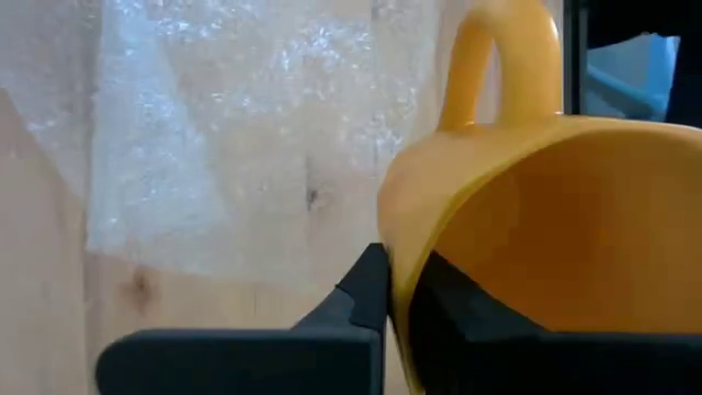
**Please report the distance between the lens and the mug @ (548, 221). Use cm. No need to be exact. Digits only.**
13

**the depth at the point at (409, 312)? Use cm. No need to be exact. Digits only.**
8

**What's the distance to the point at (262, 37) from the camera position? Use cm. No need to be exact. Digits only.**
22

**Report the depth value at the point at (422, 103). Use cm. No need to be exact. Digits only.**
24

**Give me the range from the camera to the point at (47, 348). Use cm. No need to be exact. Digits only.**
20

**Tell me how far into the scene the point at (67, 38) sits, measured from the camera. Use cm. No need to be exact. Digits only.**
20

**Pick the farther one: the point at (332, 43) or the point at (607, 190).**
point at (332, 43)

